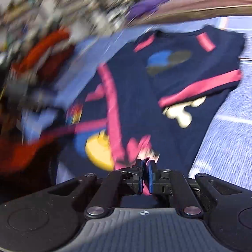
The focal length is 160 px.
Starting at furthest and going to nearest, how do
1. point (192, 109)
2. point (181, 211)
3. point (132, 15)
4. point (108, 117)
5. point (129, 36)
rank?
point (132, 15)
point (129, 36)
point (108, 117)
point (192, 109)
point (181, 211)

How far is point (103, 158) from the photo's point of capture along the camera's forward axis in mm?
285

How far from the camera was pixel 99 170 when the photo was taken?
273mm

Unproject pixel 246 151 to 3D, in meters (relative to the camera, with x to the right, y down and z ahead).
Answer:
(0.150, 0.033, 0.165)

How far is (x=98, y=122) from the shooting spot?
0.356 meters

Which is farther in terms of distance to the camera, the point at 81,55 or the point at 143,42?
the point at 81,55

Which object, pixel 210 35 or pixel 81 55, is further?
pixel 81 55

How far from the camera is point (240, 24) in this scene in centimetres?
34.1

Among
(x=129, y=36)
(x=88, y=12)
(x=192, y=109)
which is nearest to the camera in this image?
(x=192, y=109)

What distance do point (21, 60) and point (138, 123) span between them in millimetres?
602

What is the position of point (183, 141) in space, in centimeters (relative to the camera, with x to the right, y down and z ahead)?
(8.3, 2.3, 22.8)

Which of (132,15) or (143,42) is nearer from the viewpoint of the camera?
(143,42)

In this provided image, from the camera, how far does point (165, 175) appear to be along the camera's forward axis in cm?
9.7

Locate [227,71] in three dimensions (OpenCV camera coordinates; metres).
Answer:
(0.187, -0.104, 0.253)

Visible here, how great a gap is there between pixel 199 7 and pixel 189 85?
846 millimetres

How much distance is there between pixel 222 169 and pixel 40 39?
2.498 feet

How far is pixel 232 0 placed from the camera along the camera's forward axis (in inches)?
23.23

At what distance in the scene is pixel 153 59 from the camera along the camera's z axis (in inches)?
16.24

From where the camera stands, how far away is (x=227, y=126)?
0.666 ft

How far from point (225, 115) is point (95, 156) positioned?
232 mm

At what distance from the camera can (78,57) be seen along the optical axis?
737 mm

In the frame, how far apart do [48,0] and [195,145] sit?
148.41 inches

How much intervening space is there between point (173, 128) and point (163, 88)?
0.104m
